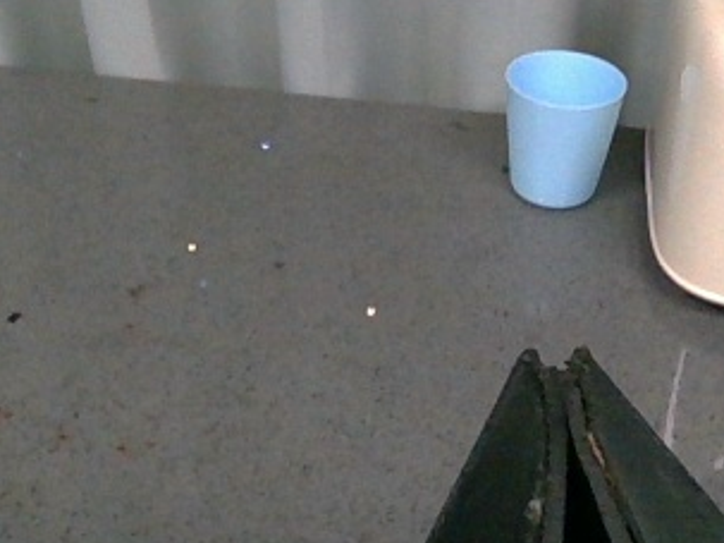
Query: What's the camera depth reading for point x=488, y=252 (cm)? Round it. Answer in JSON.
Result: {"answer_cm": 58}
Query: Tell me: point x=519, y=314 or point x=340, y=37, which is nearer the camera? Answer in JSON.
Result: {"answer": "point x=519, y=314"}
Query: How much farther into the scene does point x=158, y=269 lie than point x=266, y=410 (cm)? Round it. Answer in JSON.
Result: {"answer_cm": 9}
Query: What distance separates point x=405, y=293 from the camera (cm)? Round it. Answer in JSON.
Result: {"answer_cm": 55}
Query: What is the depth value of point x=99, y=391 (cm)? Round it. Answer in JSON.
Result: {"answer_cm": 49}
